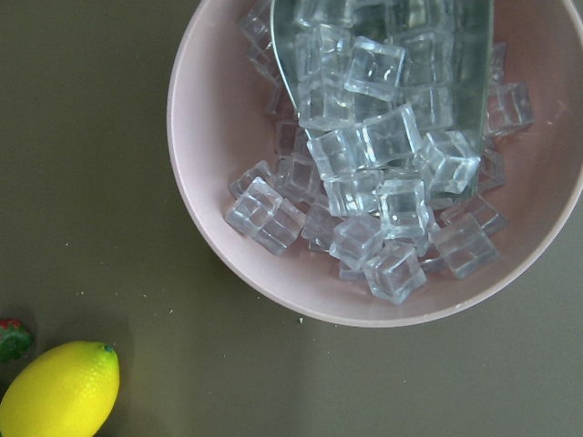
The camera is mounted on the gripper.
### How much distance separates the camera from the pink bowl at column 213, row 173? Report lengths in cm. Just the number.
24.5

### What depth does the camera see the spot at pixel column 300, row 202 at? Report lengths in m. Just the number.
0.254

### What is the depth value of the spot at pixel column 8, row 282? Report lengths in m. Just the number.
0.338

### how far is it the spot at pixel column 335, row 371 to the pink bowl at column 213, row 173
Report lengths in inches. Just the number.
6.7

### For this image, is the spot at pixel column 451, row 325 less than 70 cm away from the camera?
Yes.

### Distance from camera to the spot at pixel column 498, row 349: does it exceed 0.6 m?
No.

